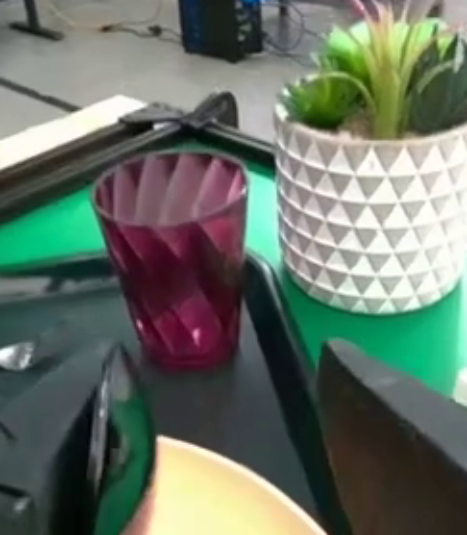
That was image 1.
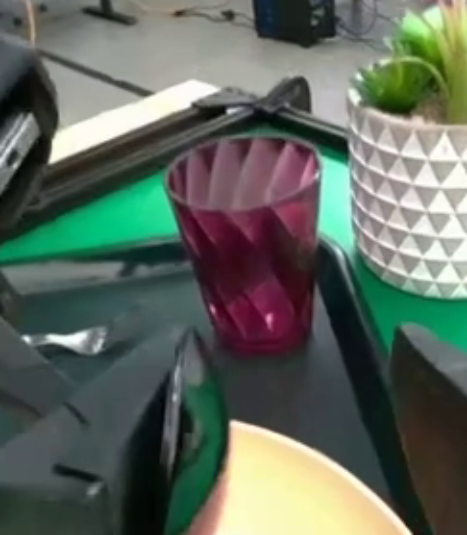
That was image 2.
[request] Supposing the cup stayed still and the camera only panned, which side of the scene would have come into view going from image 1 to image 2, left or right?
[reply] left
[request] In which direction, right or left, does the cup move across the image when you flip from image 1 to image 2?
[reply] right
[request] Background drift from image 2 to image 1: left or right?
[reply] left
